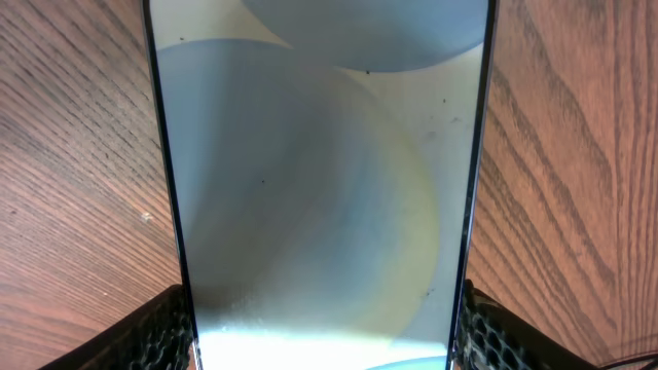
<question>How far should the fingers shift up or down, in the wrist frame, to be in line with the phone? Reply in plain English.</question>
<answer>Viewed through the wrist-mounted camera, the phone is displaced vertically from the gripper's boresight by 5.8cm up.</answer>
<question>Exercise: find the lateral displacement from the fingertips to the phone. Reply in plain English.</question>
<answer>The lateral shift required before the jaws line up with the phone is 0.1cm to the left.</answer>
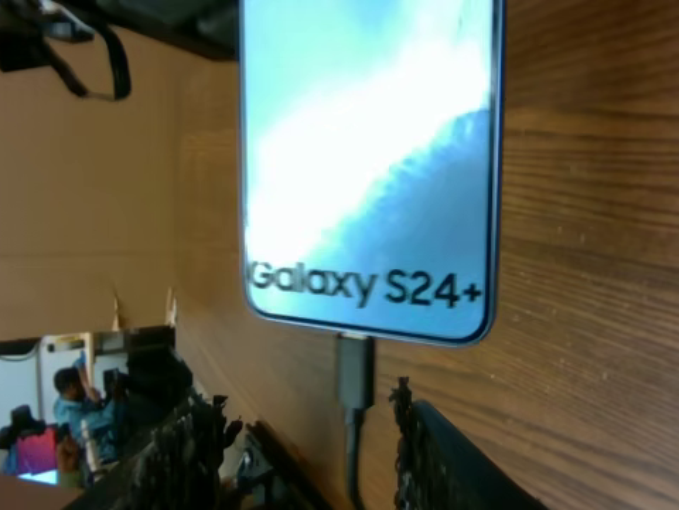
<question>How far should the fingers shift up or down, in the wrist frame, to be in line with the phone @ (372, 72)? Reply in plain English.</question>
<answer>Viewed through the wrist-mounted camera, the phone is displaced vertically from the gripper's boresight by 6.4cm up.</answer>
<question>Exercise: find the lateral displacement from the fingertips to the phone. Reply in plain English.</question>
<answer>The lateral shift required before the jaws line up with the phone is 1.4cm to the right.</answer>
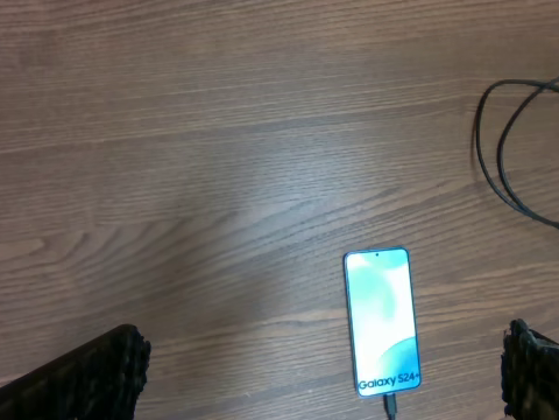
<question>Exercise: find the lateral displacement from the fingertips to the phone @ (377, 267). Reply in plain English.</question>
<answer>The lateral shift required before the jaws line up with the phone is 5.5cm to the right.</answer>
